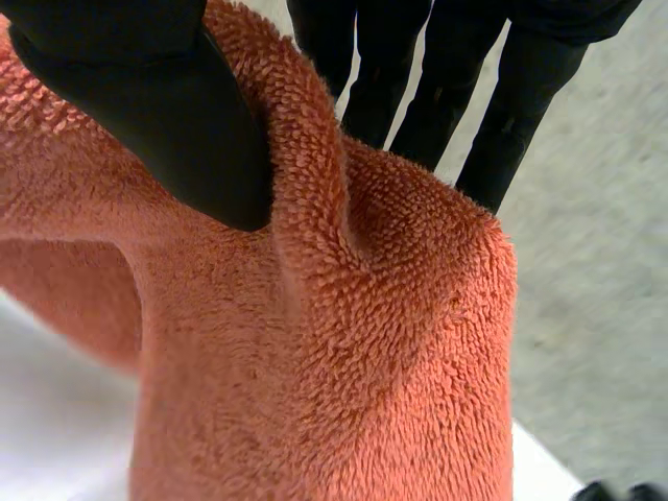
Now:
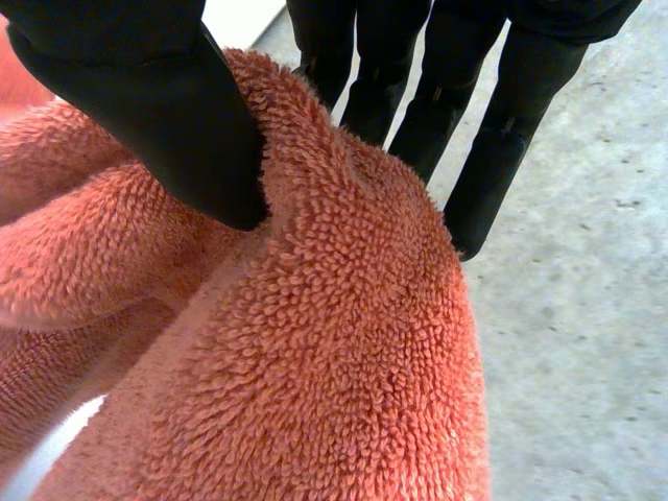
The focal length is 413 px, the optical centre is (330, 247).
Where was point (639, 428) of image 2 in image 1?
[651, 165]
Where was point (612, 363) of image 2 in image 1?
[631, 111]
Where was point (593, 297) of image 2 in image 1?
[617, 49]
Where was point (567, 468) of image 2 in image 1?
[583, 212]
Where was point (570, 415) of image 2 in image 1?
[588, 167]
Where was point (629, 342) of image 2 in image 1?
[650, 87]
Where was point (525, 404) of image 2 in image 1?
[546, 165]
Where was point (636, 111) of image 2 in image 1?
out of view
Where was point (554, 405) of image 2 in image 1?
[574, 161]
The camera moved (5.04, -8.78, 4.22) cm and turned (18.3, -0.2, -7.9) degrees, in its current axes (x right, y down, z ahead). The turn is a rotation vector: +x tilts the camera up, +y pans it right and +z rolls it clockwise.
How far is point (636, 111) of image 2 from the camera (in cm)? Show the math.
Match in image 1: out of view, so can't triangulate
Estimated depth ≈ 53.4 cm
